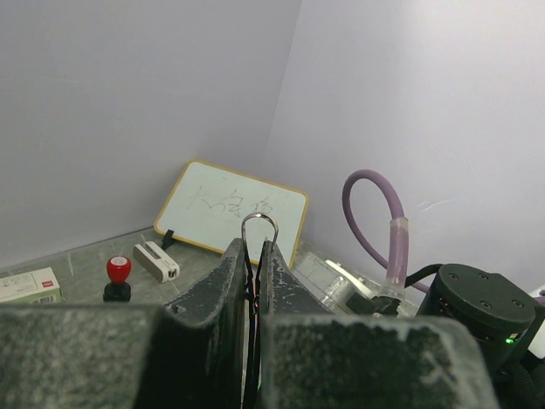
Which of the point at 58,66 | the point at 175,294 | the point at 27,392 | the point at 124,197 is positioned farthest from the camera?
the point at 124,197

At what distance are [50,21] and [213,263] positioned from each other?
54.3 centimetres

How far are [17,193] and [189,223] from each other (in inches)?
11.85

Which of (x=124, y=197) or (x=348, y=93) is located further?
(x=348, y=93)

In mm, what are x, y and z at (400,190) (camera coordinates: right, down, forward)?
(289, -32, 772)

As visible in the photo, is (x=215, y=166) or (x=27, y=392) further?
(x=215, y=166)

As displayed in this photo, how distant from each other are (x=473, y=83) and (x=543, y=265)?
0.368 m

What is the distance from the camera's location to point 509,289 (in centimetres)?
21.5

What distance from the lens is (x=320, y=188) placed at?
2.934ft

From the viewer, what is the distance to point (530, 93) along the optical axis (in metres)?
0.604

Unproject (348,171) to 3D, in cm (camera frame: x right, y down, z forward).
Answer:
(18.5, -8.0, 84.0)

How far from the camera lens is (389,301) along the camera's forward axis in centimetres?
17.0

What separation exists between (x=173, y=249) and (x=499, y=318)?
612 millimetres

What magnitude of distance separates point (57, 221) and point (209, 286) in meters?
0.638

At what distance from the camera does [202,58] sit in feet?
2.303

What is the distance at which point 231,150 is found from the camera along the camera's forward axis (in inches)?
34.89

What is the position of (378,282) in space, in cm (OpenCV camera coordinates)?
(26.1, 19.2, 83.8)

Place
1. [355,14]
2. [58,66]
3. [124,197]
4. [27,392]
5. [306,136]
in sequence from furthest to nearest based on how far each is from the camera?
[306,136] → [355,14] → [124,197] → [58,66] → [27,392]

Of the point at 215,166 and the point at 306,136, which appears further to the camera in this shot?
the point at 306,136

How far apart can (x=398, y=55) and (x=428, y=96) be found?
0.359 ft

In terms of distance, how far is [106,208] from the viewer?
0.685 metres

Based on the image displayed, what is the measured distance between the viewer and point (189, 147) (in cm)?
78.2

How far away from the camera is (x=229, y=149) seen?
2.893 ft
